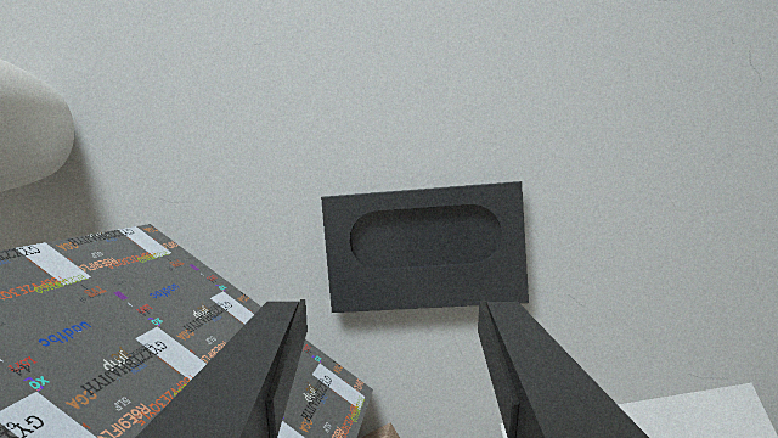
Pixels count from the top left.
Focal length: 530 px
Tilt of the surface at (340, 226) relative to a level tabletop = 0 degrees
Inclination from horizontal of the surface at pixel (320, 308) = 0 degrees
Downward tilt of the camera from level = 82 degrees
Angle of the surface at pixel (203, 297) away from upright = 0 degrees
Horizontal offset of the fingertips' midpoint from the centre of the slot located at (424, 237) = 3 millimeters
